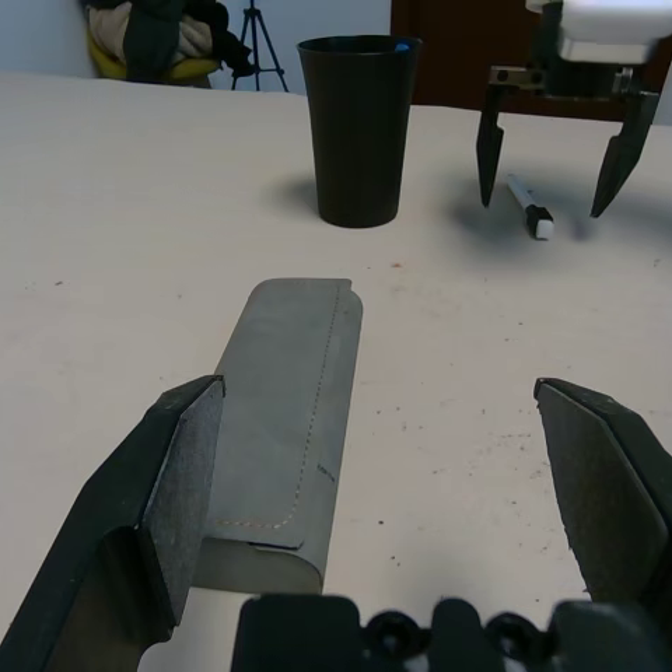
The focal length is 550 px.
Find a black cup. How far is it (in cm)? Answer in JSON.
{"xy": [360, 77], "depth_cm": 32.4}
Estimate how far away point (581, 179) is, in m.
0.459
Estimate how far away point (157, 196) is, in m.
0.454
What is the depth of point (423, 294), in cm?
31.7
